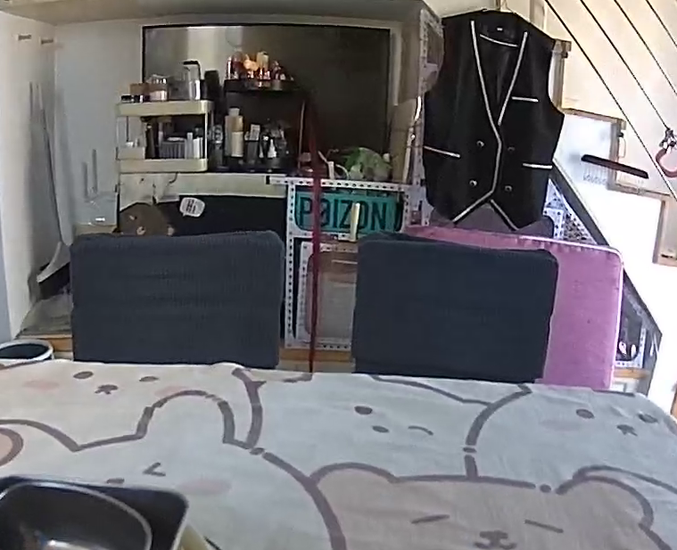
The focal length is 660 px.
Judging from the image, how far is the point at (301, 158) from the point at (534, 7)? In metres, please. -> About 1.00 meters apart.
Judging from the image, how far is the point at (287, 141) from the point at (574, 303)? In metres, please. -> About 1.14 meters apart.
Judging from the image, how far is the point at (497, 277) from the point at (78, 95)? In metres, please. -> About 2.08 meters apart.
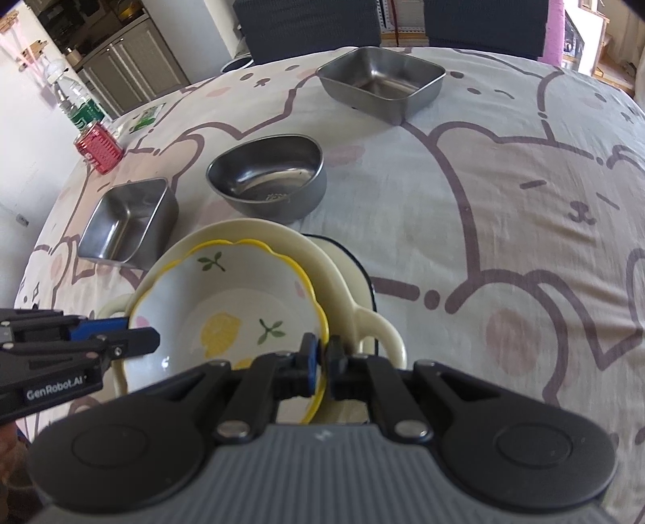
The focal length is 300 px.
Judging from the image, how far is the point at (203, 211) from the point at (174, 203)? In metres, please. -> About 0.04 meters apart.
Judging from the image, how far is the point at (138, 61) from the point at (555, 291)? In metres, please. -> About 2.76 meters apart.
Judging from the image, how far is the point at (236, 269) from the point at (380, 72)? In metres, please. -> About 0.34 meters apart.
